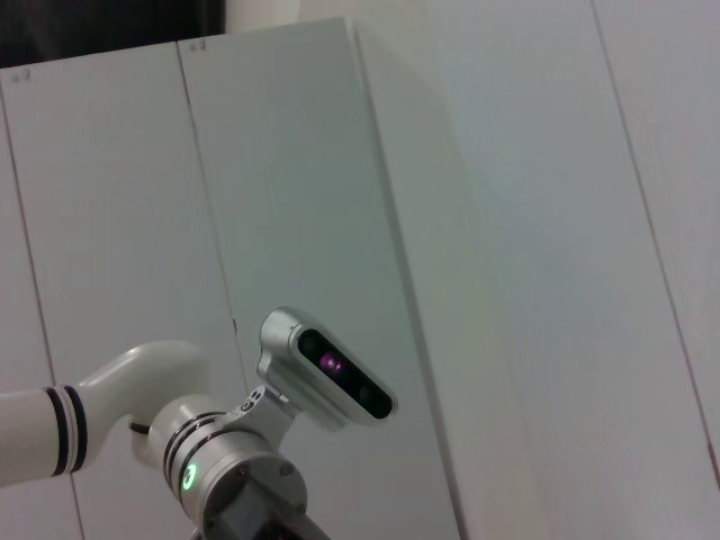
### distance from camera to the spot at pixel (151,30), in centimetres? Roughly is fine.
Looking through the camera, the spot at pixel (151,30) is about 343 cm away.

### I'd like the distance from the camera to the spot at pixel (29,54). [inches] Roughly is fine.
The camera is separated from the spot at pixel (29,54) by 133 in.

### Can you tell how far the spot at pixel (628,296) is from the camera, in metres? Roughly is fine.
The estimated depth of the spot at pixel (628,296) from the camera is 0.70 m.

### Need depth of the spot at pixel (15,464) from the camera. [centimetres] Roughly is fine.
The distance from the camera to the spot at pixel (15,464) is 41 cm.

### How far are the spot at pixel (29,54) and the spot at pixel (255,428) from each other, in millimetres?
The 3D distance between the spot at pixel (29,54) and the spot at pixel (255,428) comes to 3583 mm.

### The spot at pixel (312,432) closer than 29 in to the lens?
no

